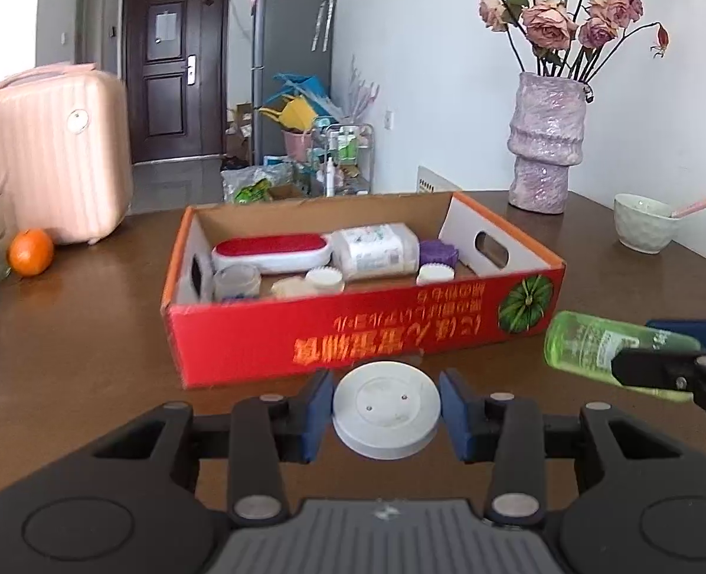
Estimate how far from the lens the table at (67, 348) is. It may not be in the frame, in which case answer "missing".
Around 338 mm
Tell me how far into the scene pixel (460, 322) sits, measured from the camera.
Around 345 mm
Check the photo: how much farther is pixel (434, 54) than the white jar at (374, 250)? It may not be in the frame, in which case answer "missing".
Around 1008 mm
